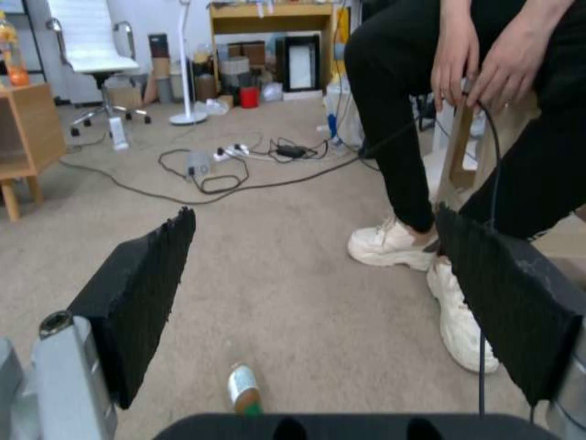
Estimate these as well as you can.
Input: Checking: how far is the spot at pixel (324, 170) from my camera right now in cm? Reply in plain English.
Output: The camera is 155.2cm from the spot at pixel (324, 170).
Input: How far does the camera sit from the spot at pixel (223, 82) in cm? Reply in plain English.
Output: It's roughly 326.7cm from the lens.
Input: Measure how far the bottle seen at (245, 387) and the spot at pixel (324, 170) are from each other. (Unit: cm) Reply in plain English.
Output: About 112.9cm apart.
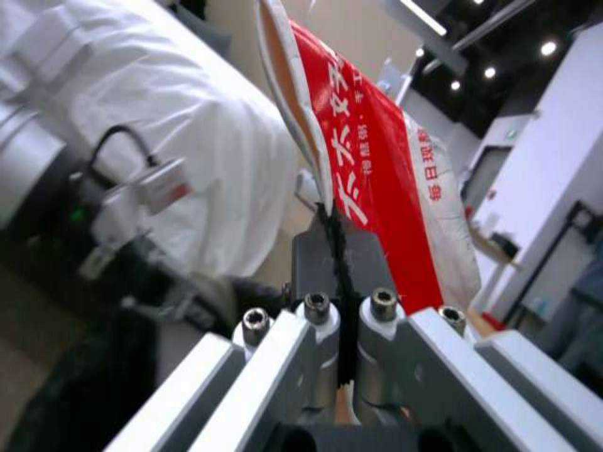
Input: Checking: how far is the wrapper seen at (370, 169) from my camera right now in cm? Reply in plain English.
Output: The camera is 15.3cm from the wrapper seen at (370, 169).
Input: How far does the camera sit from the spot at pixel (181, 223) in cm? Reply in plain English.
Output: It's roughly 50.2cm from the lens.
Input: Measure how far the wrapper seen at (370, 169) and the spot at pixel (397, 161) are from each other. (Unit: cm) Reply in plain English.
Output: About 1.6cm apart.
